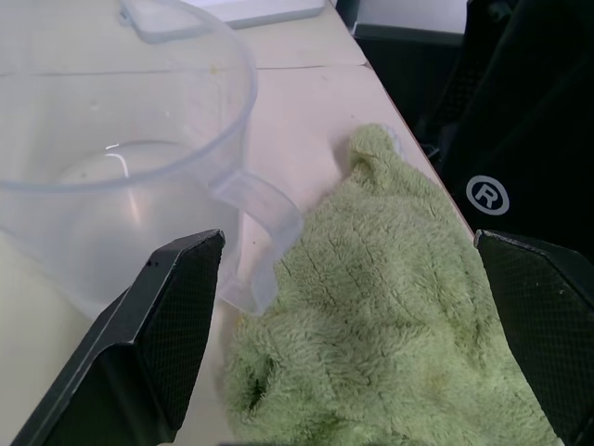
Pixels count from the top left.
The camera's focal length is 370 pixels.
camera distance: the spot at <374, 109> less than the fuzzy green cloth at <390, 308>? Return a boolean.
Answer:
False
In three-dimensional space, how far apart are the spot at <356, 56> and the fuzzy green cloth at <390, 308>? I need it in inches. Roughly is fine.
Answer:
10 in.
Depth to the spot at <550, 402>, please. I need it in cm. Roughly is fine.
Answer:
7 cm.
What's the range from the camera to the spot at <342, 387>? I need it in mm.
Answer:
121 mm.
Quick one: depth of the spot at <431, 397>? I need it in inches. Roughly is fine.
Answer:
5 in.
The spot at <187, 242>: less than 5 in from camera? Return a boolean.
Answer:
True
